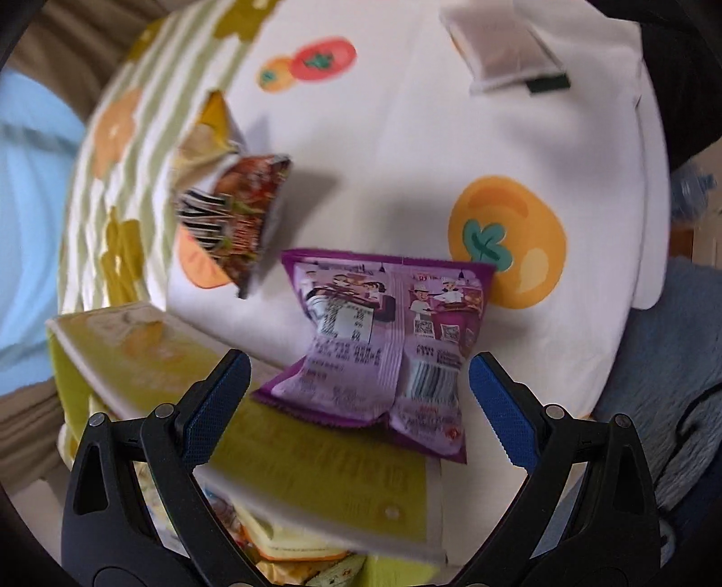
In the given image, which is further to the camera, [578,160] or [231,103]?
[231,103]

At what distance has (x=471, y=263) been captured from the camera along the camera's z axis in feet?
0.57

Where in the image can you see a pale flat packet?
[501, 55]

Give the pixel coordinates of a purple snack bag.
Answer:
(384, 347)

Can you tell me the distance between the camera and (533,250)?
0.17 meters

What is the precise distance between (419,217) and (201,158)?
0.503 feet

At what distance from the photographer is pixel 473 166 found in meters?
0.18

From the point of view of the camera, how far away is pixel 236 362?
0.10m

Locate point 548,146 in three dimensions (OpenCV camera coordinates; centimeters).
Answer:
(14.9, -10.6, 16.2)

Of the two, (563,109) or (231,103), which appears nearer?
(563,109)

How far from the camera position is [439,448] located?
118mm

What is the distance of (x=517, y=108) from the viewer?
0.545 ft

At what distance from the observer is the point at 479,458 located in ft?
0.60

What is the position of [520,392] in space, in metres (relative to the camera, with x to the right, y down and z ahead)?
(0.054, 0.038, 0.077)

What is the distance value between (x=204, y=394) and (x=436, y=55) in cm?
28.3

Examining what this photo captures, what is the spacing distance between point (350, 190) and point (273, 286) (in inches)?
3.78

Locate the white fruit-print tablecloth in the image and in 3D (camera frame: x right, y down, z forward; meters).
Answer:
(406, 150), at (0.034, -0.098, 0.189)

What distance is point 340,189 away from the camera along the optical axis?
0.20m

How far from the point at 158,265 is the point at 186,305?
0.08 meters
